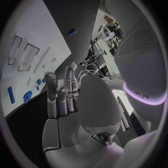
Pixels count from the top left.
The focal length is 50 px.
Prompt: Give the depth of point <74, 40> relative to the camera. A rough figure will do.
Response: 19 cm.

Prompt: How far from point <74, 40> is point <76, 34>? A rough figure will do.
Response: 3 cm.

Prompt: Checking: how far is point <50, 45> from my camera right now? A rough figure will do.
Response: 11 cm.

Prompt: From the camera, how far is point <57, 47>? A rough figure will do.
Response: 14 cm.

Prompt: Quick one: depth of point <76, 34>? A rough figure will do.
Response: 16 cm.

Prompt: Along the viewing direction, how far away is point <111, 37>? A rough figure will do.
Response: 150 cm.

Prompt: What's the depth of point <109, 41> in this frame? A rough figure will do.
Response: 200 cm.

